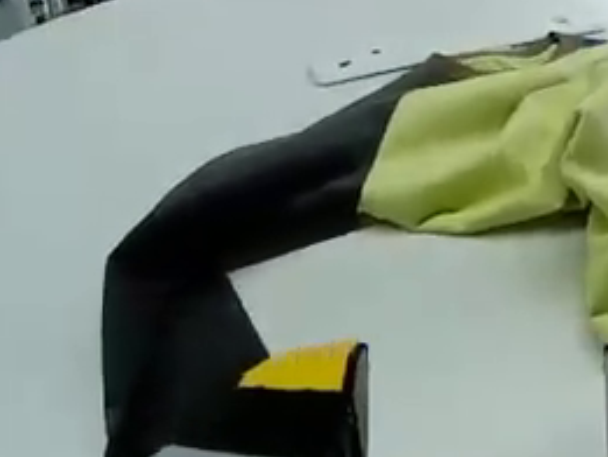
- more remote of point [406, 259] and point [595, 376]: Point [406, 259].
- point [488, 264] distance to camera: 22 cm.
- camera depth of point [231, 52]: 49 cm.
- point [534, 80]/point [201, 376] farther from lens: Point [534, 80].
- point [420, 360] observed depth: 19 cm.
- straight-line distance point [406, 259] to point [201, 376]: 11 cm.
